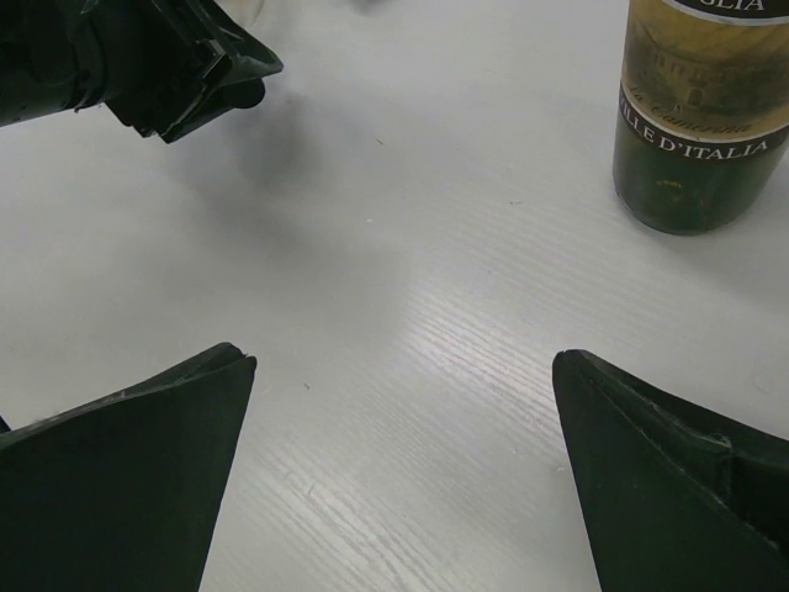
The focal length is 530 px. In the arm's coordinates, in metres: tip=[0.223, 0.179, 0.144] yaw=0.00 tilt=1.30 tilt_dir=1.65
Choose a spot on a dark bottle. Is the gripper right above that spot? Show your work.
Dark bottle: pixel (730, 61)
Where the gripper would land: (481, 434)
Error right in the image ~ 0.106 m
Error up in the image ~ 0.094 m
Image right, in the arm's axes = (cos(yaw), sin(yaw)) = (cos(0.00), sin(0.00)) = (1.000, 0.000)
Image up, in the arm's axes = (-sin(yaw), cos(yaw)) = (0.000, 1.000)
Move = error right * image right + error up * image up = 0.106 * (1.000, 0.000) + 0.094 * (0.000, 1.000) = (0.106, 0.094) m
New position = tip + move = (0.223, 0.179) + (0.106, 0.094) = (0.329, 0.273) m
Length of the move = sqrt(0.106**2 + 0.094**2) = 0.142 m
Lined up (within 0.02 m)? 0.142 >= 0.02, so no
